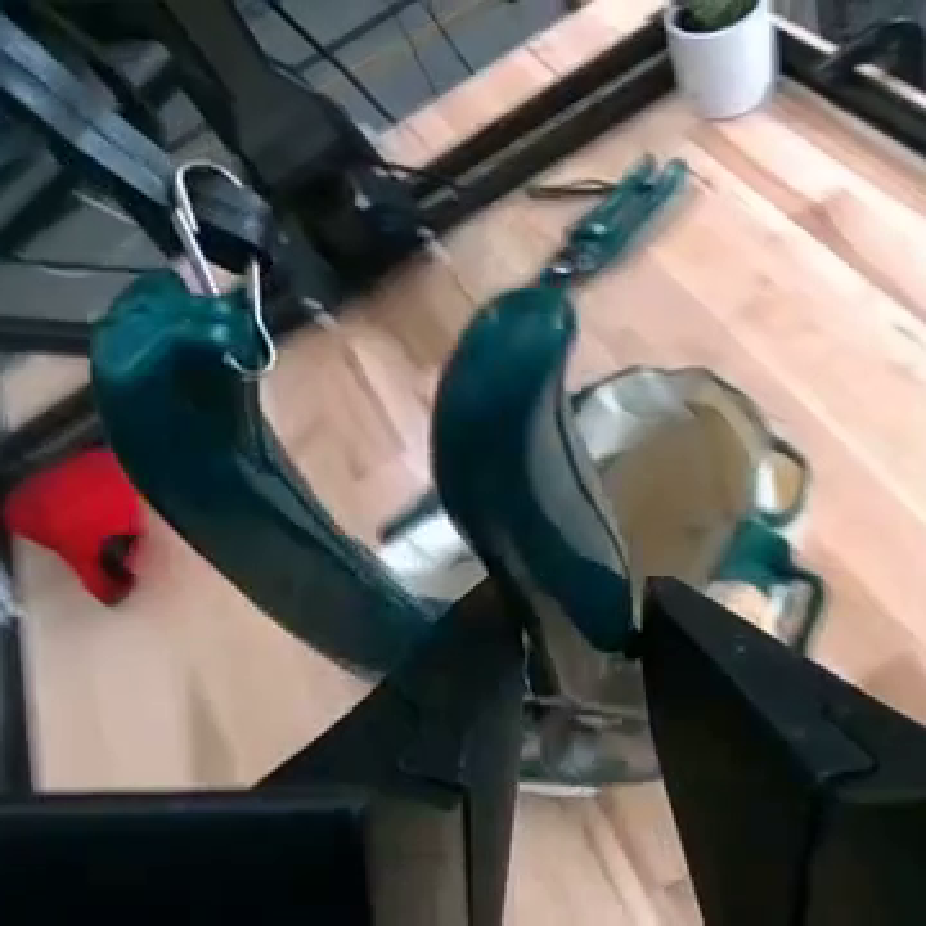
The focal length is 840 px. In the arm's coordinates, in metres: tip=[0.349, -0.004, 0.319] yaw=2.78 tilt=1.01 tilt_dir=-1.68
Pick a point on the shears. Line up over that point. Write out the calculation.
Shears: pixel (538, 580)
Going straight down, the gripper lands at: (596, 603)
Error right in the image ≈ -0.001 m
Error up in the image ≈ -0.005 m, after correcting for the viewing angle (in raw pixels, the point is above the landing spot)
Image right, in the arm's axes = (cos(yaw), sin(yaw)) = (cos(2.78), sin(2.78)) = (-0.935, 0.354)
Image up, in the arm's axes = (-sin(yaw), cos(yaw)) = (-0.354, -0.935)
Move = error right × image right + error up × image up = -0.001 × (-0.935, 0.354) + (-0.005) × (-0.354, -0.935) = (0.003, 0.004) m
New position = tip + move = (0.349, -0.004) + (0.003, 0.004) = (0.352, 0.000) m
Distance to move = √(0.003² + 0.004²) = 0.005 m
Lined up before moving (within 0.02 m)? 0.005 < 0.02, so yes
